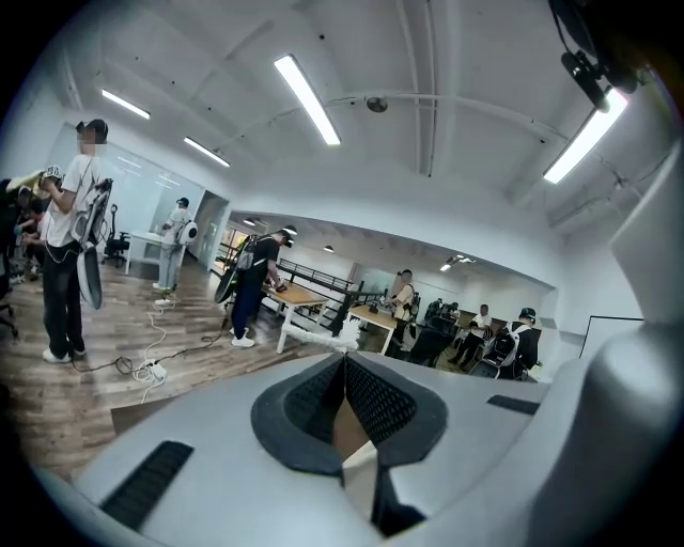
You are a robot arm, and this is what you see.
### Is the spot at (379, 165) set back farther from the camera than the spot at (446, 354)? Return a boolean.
false

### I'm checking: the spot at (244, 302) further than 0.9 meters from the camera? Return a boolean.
true

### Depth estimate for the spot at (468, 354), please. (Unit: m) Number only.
3.12

